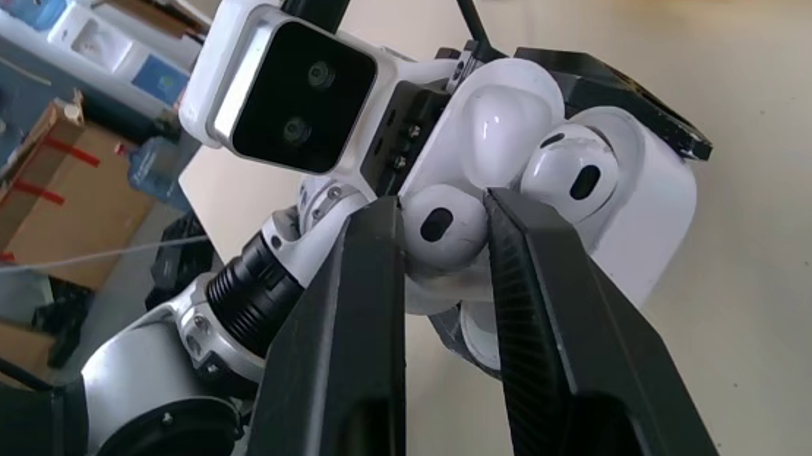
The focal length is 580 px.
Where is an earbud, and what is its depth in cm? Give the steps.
Position in the image: (571, 174)
Opposite edges: (537, 149), (610, 194)
Apparent span = √((610 - 537)² + (194 - 149)²) = 86 px
Physical span ≈ 1.8 cm
Distance from the camera = focal length × physical span / apparent span = 580 × 1.8 / 86 = 12.1 cm
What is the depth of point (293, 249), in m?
0.273
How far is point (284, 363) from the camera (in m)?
0.064
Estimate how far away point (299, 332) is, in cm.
6.7
